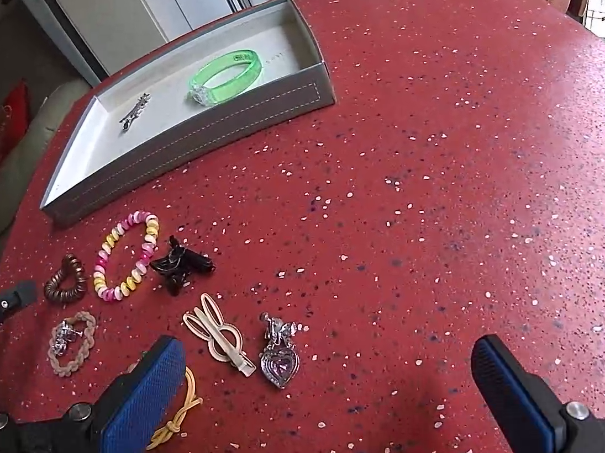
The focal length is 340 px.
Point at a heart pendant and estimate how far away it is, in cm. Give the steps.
Pixel: (279, 356)
Opposite edges: (262, 350), (297, 353)
Apparent span = √((297 - 262)² + (353 - 350)²) = 35 px
True span ≈ 1.6 cm
Distance from the camera = focal length · true span / apparent span = 340 · 1.6 / 35 = 15.5 cm
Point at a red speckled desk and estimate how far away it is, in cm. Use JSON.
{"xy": [502, 140], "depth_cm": 18.3}
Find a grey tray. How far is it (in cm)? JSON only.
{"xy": [204, 130], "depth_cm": 22.8}
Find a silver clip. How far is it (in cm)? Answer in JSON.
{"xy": [134, 120], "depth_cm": 32.5}
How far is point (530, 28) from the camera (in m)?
0.239
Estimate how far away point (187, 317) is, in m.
0.179
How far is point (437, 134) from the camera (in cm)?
19.8
